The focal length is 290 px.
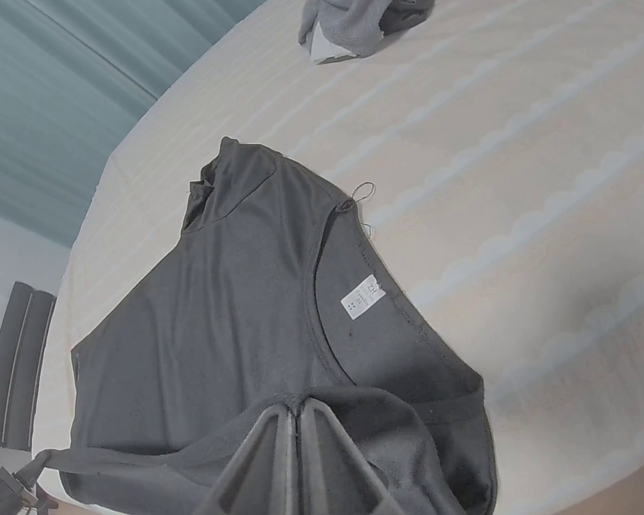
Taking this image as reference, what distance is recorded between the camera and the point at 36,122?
1128mm

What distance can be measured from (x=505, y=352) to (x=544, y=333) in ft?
0.09

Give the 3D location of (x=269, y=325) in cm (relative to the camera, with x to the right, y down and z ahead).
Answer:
(-4.6, 6.0, 24.9)

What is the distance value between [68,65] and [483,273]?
6.321 ft

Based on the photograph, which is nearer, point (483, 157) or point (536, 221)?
point (536, 221)

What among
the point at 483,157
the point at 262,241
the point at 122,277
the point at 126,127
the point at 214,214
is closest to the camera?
the point at 483,157

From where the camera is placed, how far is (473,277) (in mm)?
186

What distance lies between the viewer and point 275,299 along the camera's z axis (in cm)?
25.8

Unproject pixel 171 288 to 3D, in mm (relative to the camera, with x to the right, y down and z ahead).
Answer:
(-197, 42, 351)

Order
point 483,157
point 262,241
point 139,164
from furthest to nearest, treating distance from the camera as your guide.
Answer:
1. point 139,164
2. point 262,241
3. point 483,157

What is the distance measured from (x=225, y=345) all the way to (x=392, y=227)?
0.19 meters

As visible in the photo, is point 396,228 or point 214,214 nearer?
point 396,228

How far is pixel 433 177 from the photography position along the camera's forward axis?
23.2 cm

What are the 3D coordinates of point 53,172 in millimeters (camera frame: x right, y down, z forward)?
(-1807, -584, 1426)

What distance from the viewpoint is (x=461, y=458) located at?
0.438 feet

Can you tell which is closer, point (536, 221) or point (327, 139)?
point (536, 221)

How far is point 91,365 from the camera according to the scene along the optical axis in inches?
15.77

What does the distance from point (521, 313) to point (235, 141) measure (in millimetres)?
402

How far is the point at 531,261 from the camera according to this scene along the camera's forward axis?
6.66 inches

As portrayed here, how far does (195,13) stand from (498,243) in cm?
162.0

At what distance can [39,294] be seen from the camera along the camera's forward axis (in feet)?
5.27

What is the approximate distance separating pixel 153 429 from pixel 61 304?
30.49 inches

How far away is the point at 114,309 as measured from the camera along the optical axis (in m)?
0.43
